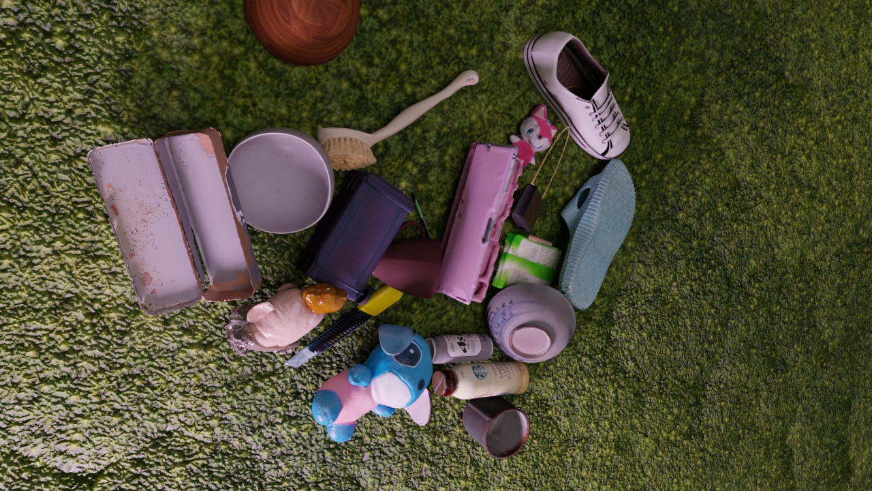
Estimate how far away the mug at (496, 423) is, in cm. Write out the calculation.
Edge pixels: (470, 399), (521, 447)
Physical size across the line of sight ≈ 11.3 cm
Size in pixels = √((521 - 470)² + (447 - 399)²) = 70 px
Focal length ≈ 630 px
Depth = focal length × physical size / size in pixels = 630 × 11.3 / 70 = 101.7 cm
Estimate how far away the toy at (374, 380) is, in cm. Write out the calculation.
Edge pixels: (311, 403), (431, 402)
Physical size across the line of sight ≈ 17.3 cm
Size in pixels = √((431 - 311)² + (403 - 402)²) = 120 px
Depth = focal length × physical size / size in pixels = 630 × 17.3 / 120 = 90.8 cm
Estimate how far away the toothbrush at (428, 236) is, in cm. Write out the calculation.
Edge pixels: (413, 192), (451, 301)
Physical size across the line of sight ≈ 17.5 cm
Size in pixels = √((451 - 413)² + (301 - 192)²) = 115 px
Depth = focal length × physical size / size in pixels = 630 × 17.5 / 115 = 95.9 cm
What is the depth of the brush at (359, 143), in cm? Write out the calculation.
Edge pixels: (317, 141), (478, 79)
Physical size across the line of sight ≈ 23.9 cm
Size in pixels = √((478 - 317)² + (141 - 79)²) = 173 px
Depth = focal length × physical size / size in pixels = 630 × 23.9 / 173 = 87.0 cm
